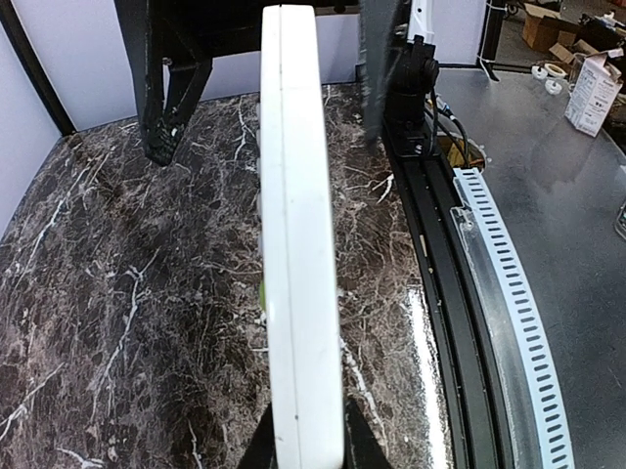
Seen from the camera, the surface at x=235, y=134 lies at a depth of 0.53 metres.
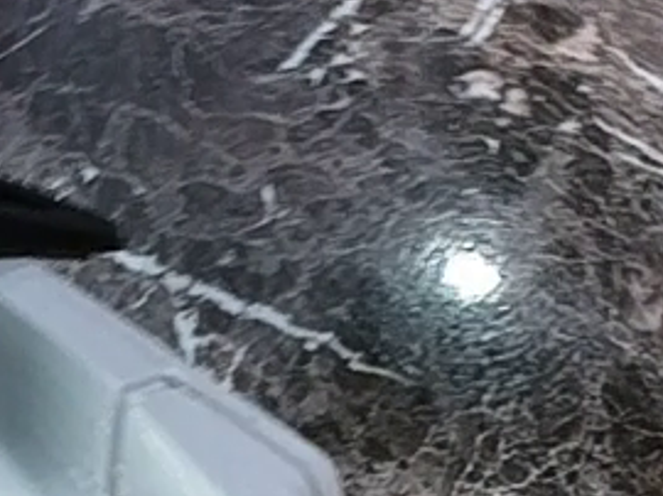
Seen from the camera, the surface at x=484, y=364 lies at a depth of 0.24 metres.
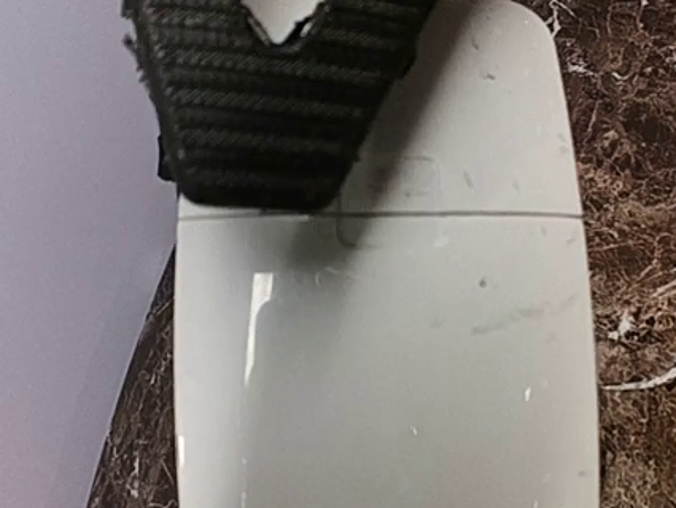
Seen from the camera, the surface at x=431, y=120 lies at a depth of 0.07 metres.
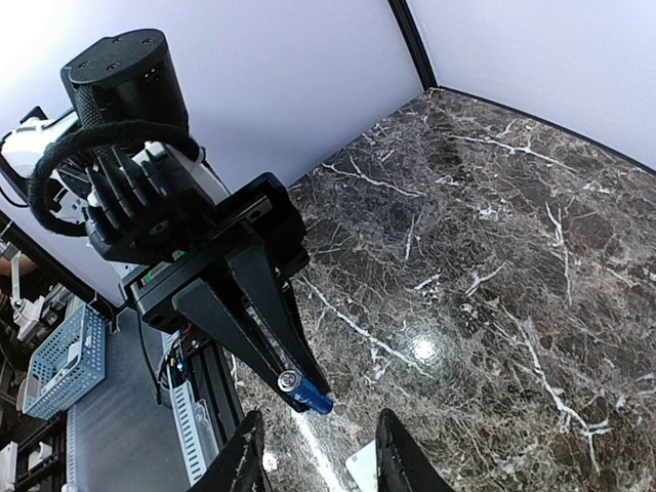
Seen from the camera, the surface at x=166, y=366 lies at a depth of 0.58 metres.
